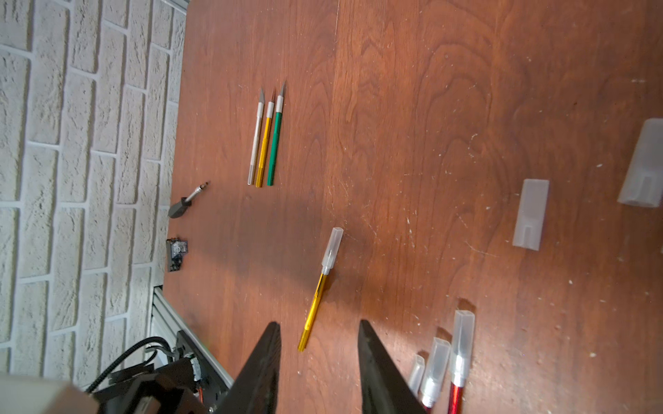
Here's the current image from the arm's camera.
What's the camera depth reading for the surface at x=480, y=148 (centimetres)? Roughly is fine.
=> Approx. 17 centimetres
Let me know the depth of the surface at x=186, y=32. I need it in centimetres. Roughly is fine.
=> Approx. 58 centimetres
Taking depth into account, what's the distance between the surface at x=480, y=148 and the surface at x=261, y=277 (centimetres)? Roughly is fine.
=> Approx. 28 centimetres
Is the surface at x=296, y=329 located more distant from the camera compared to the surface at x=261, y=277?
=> Nope
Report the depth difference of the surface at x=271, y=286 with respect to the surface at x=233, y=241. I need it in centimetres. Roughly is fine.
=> Approx. -7 centimetres
